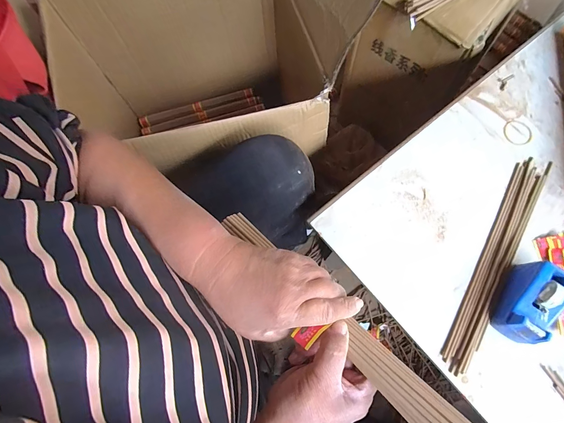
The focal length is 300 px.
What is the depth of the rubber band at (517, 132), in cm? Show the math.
Edges: (502, 132), (532, 132)
Physical size ≈ 4.7 cm
Apparent size = 532 - 502 = 30 px
Distance = focal length * physical size / apparent size = 300 * 4.7 / 30 = 47.0 cm
